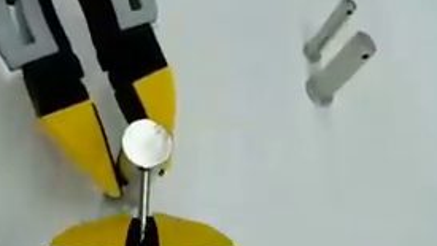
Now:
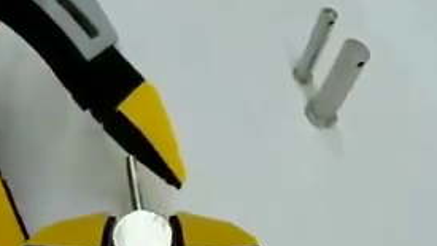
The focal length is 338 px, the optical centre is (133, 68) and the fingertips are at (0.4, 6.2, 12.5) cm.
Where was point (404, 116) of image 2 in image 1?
[392, 118]
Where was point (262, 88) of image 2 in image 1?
[271, 60]
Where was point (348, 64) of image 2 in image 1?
[354, 53]
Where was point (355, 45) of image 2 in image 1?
[364, 38]
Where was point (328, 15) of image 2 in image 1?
[347, 5]
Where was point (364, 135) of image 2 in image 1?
[353, 124]
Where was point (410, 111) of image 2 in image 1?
[399, 116]
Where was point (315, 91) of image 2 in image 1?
[319, 70]
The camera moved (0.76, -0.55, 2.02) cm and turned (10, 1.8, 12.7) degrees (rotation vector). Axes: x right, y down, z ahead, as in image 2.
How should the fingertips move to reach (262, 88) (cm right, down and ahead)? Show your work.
In image 1: (271, 60)
Lens distortion: small
With the camera's turn undone = (271, 60) rotated by (-10, -1.8, -12.7) degrees = (261, 90)
Shift in y = 90 - 88 = 2 px, too small to triangulate
Depth: about 23.8 cm
Right of the camera: about 9.6 cm
Down from the camera: about 1.5 cm
From the fingertips = (right, down, depth) - fingertips = (9.6, 1.5, 23.8) - (0.4, 6.2, 12.5) = (9.2, -4.7, 11.3) cm
Would closing now pinch that exact spot? no
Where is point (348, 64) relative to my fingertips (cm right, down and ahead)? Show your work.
In image 1: (354, 53)
Lens distortion: too large to triangulate
Depth: about 17.8 cm
Right of the camera: about 13.2 cm
Down from the camera: about -0.2 cm
From the fingertips = (right, down, depth) - fingertips = (13.2, -0.2, 17.8) - (0.4, 6.2, 12.5) = (12.8, -6.4, 5.3) cm
Would closing now pinch that exact spot? no
